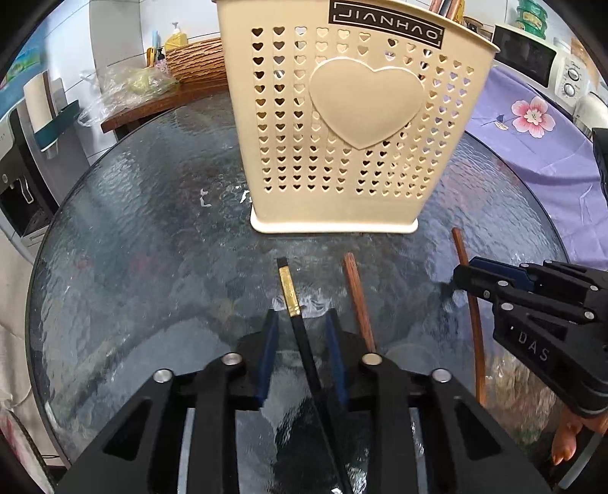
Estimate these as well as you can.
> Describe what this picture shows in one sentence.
Black robot grippers reach over a round glass table with chopsticks lying on it, in front of a cream perforated basket, with a purple cloth and kitchen items in the background.
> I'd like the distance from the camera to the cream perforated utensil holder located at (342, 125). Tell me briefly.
103 millimeters.
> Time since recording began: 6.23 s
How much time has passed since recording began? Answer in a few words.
6.23 seconds
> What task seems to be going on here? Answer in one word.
Tidying
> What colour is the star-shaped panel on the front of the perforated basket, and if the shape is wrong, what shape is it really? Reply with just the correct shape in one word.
Heart
